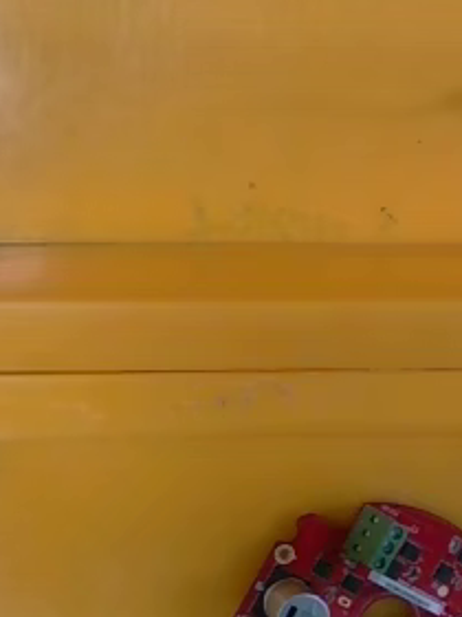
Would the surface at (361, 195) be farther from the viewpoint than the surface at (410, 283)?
Yep
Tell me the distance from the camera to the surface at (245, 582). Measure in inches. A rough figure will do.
About 10 inches
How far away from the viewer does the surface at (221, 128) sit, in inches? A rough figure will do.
About 9 inches
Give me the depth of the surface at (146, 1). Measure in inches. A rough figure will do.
About 9 inches
